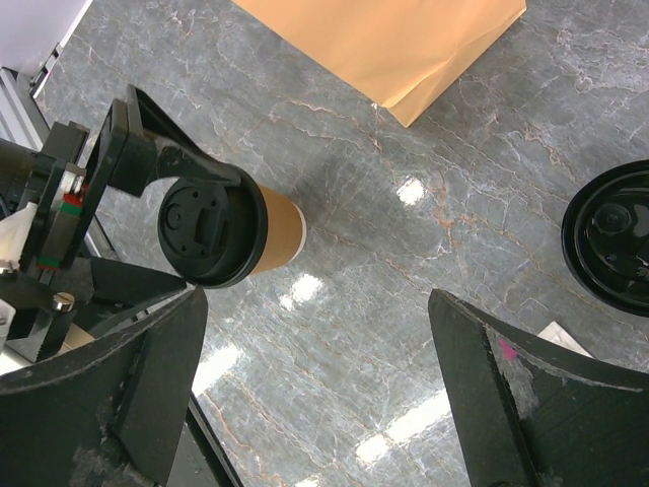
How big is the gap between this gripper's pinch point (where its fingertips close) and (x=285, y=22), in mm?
120

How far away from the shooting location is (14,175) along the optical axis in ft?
0.514

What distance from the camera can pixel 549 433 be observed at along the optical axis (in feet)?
0.238

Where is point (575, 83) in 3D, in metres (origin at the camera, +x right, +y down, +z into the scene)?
(0.170, -0.108, 0.264)

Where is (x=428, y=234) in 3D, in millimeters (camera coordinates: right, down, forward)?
(81, -7, 304)

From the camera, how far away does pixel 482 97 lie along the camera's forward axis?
28.9cm

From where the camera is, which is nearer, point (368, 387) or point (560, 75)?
point (560, 75)

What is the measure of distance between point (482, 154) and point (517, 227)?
0.059 metres

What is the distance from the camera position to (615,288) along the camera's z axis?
23.5 centimetres

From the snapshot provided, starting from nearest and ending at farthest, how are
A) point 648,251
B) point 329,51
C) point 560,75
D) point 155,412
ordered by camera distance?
point 155,412
point 329,51
point 648,251
point 560,75

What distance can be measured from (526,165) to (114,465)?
28.8cm

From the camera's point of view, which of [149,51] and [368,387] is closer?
[368,387]

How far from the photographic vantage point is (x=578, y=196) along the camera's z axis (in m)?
0.242

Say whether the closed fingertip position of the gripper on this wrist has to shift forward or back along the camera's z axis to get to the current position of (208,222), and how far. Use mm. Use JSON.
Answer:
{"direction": "forward", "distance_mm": 116}

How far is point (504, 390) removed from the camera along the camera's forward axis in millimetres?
90

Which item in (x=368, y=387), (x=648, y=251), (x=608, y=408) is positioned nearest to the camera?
(x=608, y=408)

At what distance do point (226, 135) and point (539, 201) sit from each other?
28.1 centimetres

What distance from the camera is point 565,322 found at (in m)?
0.265

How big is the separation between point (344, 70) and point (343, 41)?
17mm

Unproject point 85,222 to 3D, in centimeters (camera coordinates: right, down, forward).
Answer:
(-8.9, -0.8, 14.7)

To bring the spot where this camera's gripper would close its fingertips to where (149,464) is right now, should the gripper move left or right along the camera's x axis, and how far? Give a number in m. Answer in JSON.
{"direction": "left", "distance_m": 0.042}

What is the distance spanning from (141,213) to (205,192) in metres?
0.209

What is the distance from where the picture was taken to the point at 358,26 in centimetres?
18.8

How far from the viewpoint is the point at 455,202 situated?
0.296 metres

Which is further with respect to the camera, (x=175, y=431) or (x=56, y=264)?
(x=56, y=264)

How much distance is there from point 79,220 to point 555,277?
0.278 metres

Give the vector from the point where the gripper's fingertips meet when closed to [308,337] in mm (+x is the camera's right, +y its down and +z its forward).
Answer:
(-10, 60, 197)
